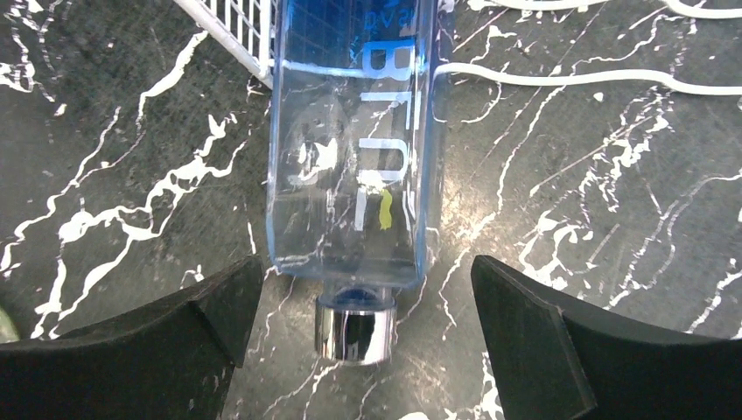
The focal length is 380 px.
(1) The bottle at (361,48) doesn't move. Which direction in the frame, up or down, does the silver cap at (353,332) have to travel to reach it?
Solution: up
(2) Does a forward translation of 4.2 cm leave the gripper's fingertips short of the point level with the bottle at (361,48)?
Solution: yes
